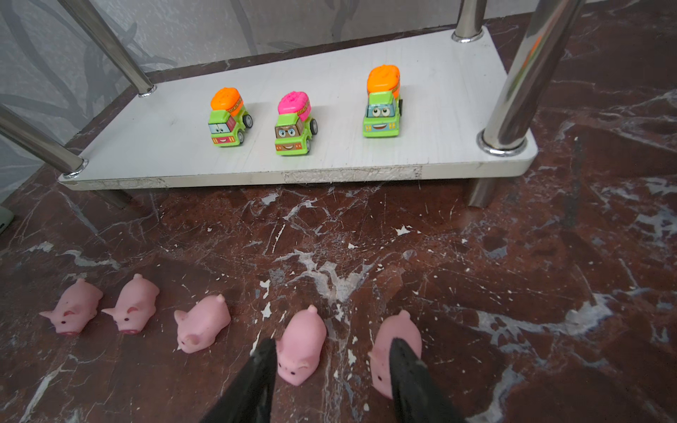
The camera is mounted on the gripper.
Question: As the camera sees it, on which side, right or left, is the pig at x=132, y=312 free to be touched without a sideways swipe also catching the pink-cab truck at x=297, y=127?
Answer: left

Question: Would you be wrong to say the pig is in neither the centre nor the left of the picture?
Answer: yes

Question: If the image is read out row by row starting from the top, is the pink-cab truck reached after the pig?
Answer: no

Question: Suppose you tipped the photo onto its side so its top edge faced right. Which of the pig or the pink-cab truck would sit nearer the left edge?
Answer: the pig

